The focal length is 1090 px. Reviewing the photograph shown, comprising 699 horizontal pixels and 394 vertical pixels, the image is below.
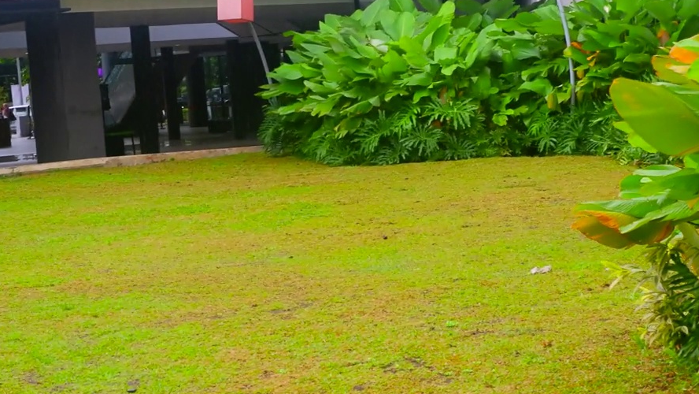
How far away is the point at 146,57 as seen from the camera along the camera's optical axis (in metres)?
19.9

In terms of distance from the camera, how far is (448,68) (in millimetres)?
13176

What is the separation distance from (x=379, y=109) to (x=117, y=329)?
347 inches

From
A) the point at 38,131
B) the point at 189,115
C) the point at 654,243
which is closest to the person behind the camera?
the point at 654,243

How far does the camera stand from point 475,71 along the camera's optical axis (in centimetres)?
1366

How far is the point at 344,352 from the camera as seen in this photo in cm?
453

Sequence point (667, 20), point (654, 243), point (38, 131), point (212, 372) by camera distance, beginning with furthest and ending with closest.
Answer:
point (38, 131) > point (667, 20) > point (212, 372) > point (654, 243)

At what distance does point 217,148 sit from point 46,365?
14642mm

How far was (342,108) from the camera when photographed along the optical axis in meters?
13.9

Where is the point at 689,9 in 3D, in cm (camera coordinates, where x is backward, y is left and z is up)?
(-1317, -410, 226)

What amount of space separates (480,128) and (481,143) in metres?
0.21

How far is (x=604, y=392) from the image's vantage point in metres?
3.78

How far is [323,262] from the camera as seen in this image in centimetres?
684

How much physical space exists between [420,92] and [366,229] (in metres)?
5.46

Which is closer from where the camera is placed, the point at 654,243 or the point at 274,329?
the point at 654,243

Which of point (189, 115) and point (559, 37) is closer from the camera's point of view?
point (559, 37)

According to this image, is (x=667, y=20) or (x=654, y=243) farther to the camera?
(x=667, y=20)

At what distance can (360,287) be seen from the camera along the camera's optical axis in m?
5.93

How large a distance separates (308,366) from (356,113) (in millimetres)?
9344

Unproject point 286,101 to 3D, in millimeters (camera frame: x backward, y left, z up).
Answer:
(-16315, 940, 1436)

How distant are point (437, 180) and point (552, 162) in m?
1.64

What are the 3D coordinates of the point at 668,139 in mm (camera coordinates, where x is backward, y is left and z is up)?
(-3294, -961, 172)

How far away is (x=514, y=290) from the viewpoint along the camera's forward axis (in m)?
5.56
